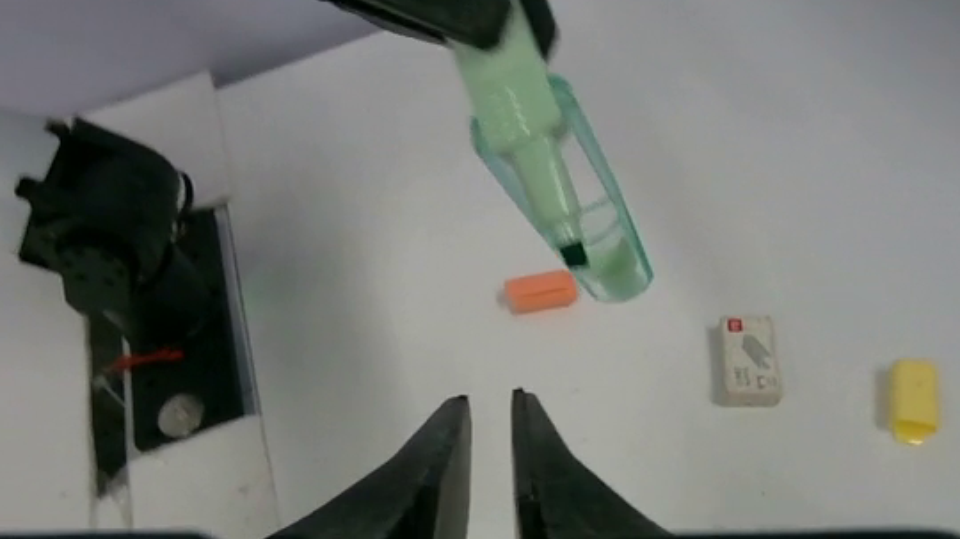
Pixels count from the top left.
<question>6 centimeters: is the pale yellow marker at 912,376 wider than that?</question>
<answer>No.</answer>
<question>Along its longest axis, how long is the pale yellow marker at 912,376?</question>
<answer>Around 4.6 centimeters.</answer>
